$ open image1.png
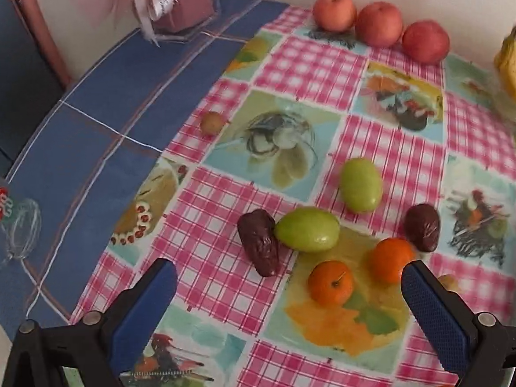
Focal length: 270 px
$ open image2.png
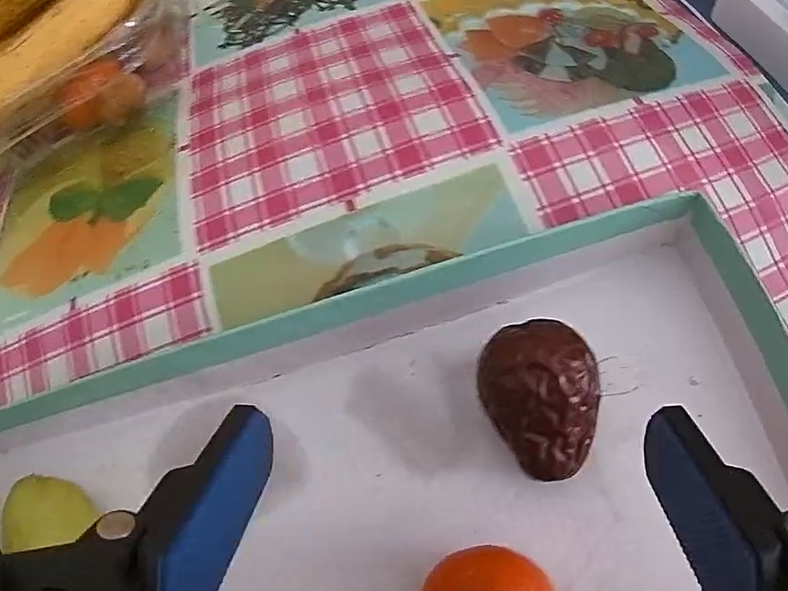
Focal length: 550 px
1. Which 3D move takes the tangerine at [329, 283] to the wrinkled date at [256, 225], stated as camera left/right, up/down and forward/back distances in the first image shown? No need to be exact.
55 mm to the left, then 40 mm up, then 18 mm forward
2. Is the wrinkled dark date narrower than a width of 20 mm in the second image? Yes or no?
No
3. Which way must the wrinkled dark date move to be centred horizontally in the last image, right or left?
Left
